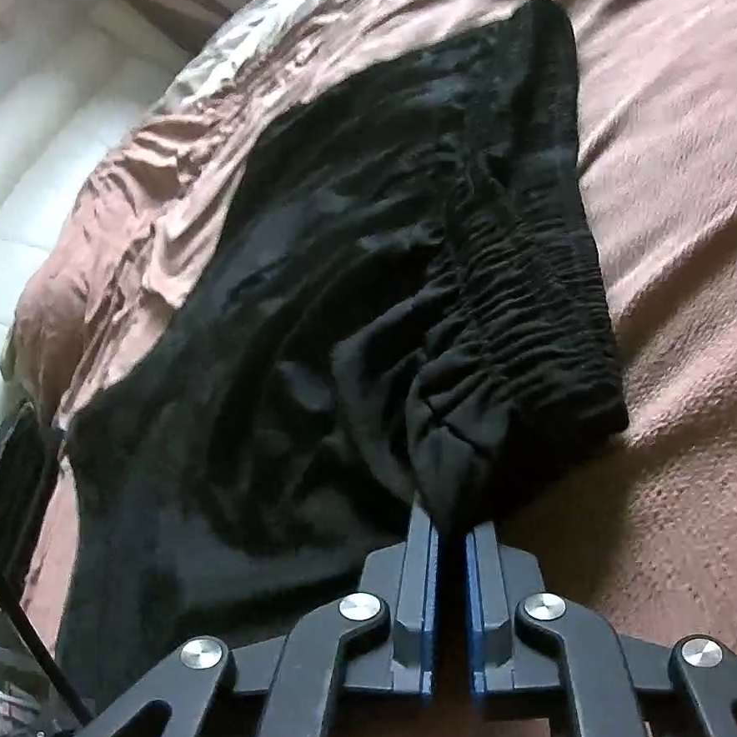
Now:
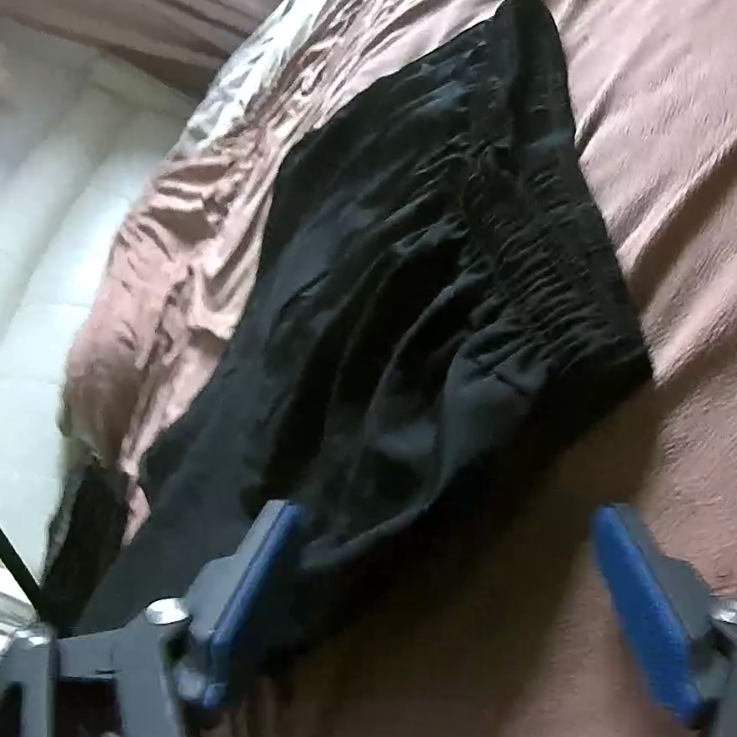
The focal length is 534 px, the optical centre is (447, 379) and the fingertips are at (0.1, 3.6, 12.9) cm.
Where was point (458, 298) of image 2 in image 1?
[416, 313]
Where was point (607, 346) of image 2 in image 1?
[578, 393]
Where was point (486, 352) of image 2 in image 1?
[439, 391]
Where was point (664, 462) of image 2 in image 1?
[629, 536]
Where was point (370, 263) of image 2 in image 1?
[331, 255]
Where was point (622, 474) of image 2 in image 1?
[582, 541]
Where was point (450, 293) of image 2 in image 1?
[409, 306]
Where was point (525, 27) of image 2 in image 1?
[541, 33]
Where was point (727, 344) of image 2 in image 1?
[718, 420]
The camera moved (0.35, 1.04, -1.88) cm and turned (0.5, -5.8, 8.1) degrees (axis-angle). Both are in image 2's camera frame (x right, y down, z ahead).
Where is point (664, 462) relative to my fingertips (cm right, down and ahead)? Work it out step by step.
Same point in image 1: (629, 536)
Lens distortion: large, but it has little effect on this depth
With the camera's turn undone = (629, 536) rotated by (-0.5, 5.8, -8.1) degrees = (714, 516)
Disparity in y = 516 - 462 = 54 px
Pixels from centre = 516 - 379 = 137 px
Depth = (focal length × move down - pixels from centre × move ahead) / disparity = (534 × 1.04 - 137 × (-1.88)) / 54 = (555.36 - (-257.56)) / 54 = 812.92 / 54 = 15.1 cm
Right of the camera ≈ 6.6 cm
Down from the camera ≈ 2.5 cm
Offset = (right, down, depth) - fingertips = (6.6, 2.5, 15.1) - (0.1, 3.6, 12.9) = (6.5, -1.1, 2.2) cm
Would closing now pinch that exact spot? no
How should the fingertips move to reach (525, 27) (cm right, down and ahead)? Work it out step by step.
Same point in image 1: (541, 33)
Lens distortion: too large to triangulate
Depth ≈ 25.1 cm
Right of the camera ≈ 4.4 cm
Down from the camera ≈ -19.9 cm
Offset = (right, down, depth) - fingertips = (4.4, -19.9, 25.1) - (0.1, 3.6, 12.9) = (4.3, -23.5, 12.2) cm
Would closing now pinch that exact spot? no
